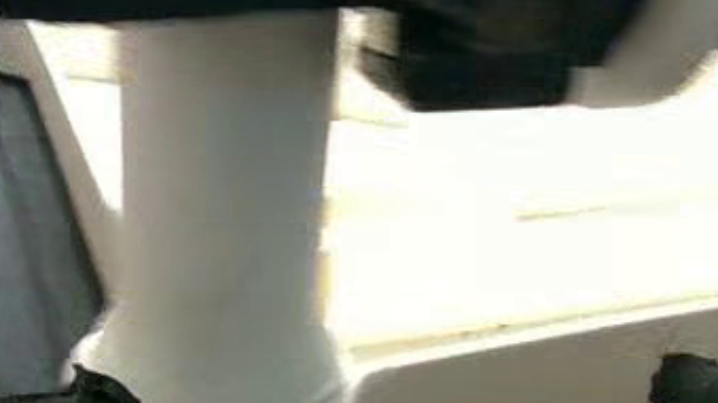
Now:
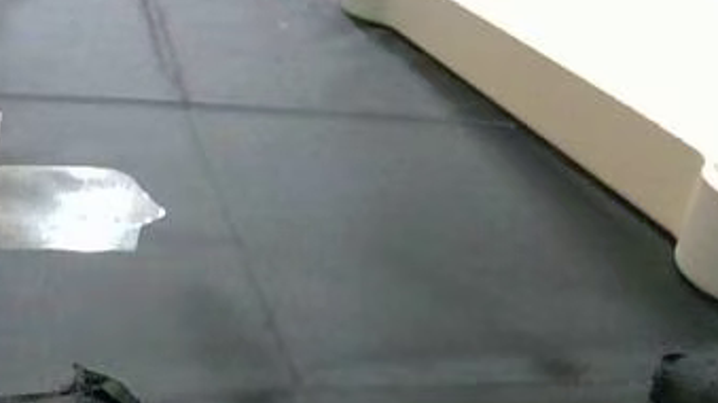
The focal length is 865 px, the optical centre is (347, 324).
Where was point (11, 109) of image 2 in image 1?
out of view
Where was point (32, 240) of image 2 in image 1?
out of view
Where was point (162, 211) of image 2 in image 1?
out of view
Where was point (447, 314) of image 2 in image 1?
hidden
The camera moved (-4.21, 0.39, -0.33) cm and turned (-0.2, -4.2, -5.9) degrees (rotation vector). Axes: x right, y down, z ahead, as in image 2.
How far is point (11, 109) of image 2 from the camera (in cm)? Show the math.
Same point in image 1: out of view, so can't triangulate
Depth by eye ~ 34.1 cm
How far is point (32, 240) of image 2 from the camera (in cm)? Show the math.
Same point in image 1: out of view, so can't triangulate
Depth by eye ~ 26.2 cm
